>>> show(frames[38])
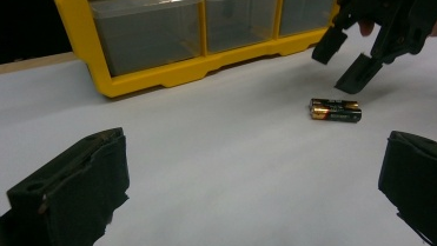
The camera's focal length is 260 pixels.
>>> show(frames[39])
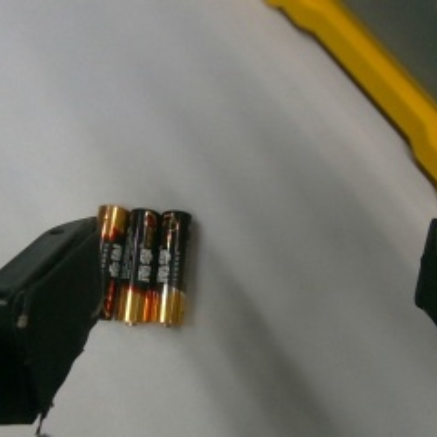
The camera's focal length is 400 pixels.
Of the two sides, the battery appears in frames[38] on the right.
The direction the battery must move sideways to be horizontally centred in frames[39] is right.
